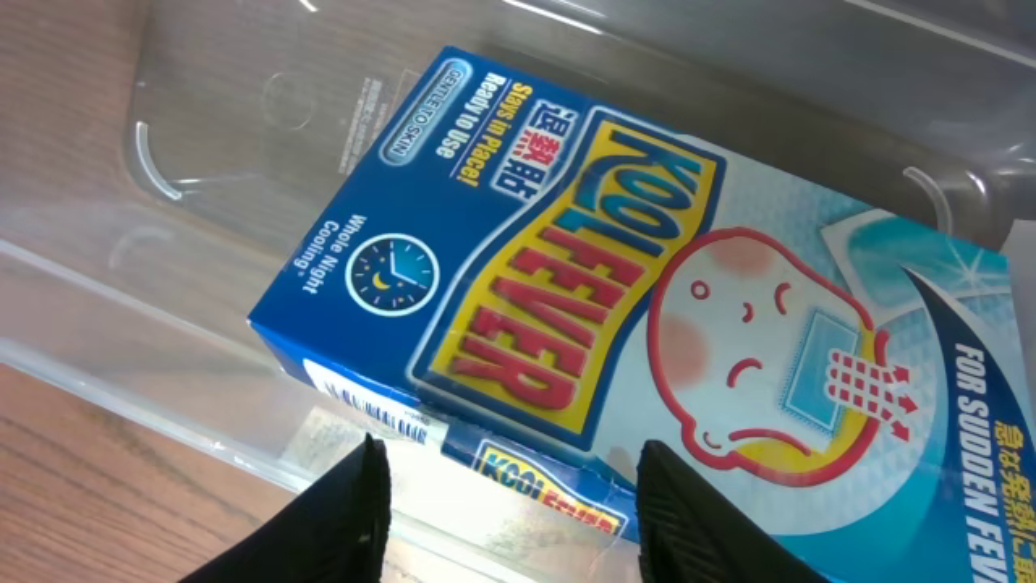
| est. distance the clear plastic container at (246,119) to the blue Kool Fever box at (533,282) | 133 mm |
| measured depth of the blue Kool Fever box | 131 mm |
